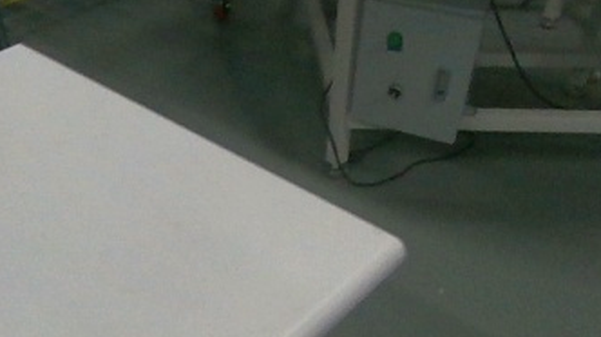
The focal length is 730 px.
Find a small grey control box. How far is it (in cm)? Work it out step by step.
Position in the image: (420, 29)
Endpoints: (359, 42), (470, 67)
Size in the image = sqrt((470 - 359)^2 + (67 - 42)^2) = 114 px
True size ≈ 24.2 cm
Distance from the camera = focal length * true size / size in the image = 730 * 24.2 / 114 = 155.0 cm
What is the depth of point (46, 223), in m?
0.547
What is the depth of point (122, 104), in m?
0.675
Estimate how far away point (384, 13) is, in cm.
151.0
